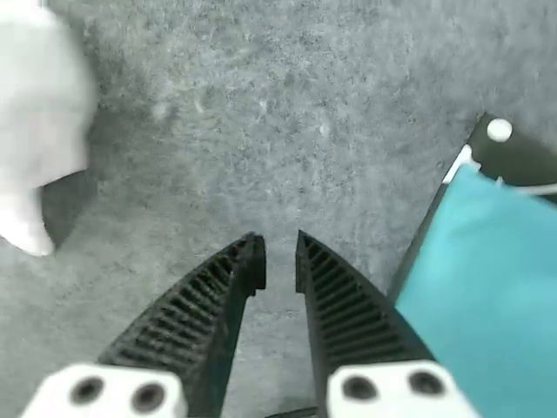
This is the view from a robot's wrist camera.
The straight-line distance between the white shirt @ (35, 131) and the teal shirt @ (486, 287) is 22 cm.
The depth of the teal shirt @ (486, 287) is 20 cm.
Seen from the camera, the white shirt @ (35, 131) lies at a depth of 17 cm.
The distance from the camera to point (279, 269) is 23 cm.
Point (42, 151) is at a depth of 18 cm.
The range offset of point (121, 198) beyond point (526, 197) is 4 cm.
